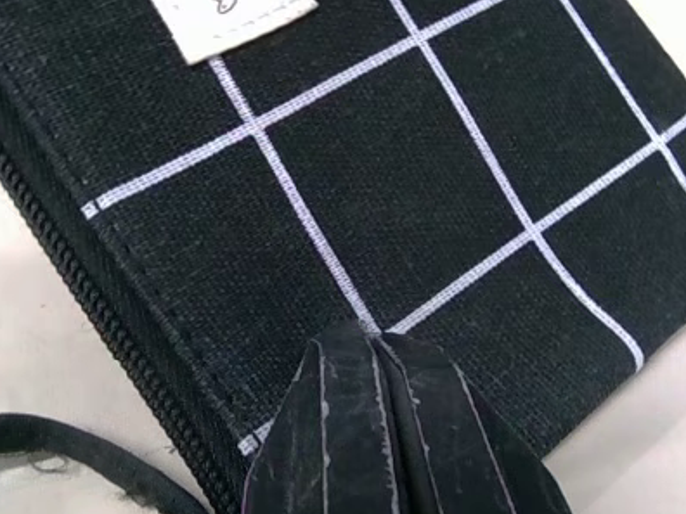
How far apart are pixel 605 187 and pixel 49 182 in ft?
0.323

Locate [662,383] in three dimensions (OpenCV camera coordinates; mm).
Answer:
(65, 26, 141)

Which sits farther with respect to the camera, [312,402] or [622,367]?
[622,367]

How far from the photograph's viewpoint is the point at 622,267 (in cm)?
12.8

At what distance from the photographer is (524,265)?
4.75 inches

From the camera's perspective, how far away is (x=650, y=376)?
141 mm

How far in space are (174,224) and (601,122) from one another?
87mm

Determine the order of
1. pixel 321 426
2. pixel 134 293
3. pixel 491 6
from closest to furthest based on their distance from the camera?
1. pixel 321 426
2. pixel 134 293
3. pixel 491 6

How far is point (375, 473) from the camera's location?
0.065 meters

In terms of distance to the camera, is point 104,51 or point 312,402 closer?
point 312,402

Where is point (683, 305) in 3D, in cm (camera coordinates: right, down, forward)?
(6.3, 0.9, 13.0)

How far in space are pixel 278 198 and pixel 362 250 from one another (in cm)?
1.6

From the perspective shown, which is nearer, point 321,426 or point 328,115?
point 321,426

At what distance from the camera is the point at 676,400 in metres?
0.140

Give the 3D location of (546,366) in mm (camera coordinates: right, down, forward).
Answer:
(34, 18, 116)

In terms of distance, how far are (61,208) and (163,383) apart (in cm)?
3.1

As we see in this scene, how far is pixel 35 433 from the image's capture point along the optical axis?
9.8 centimetres

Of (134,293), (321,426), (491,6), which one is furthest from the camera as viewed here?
(491,6)

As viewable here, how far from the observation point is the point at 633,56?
0.148 meters

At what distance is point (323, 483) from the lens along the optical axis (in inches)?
2.52

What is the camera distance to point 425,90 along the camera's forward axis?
12.3cm
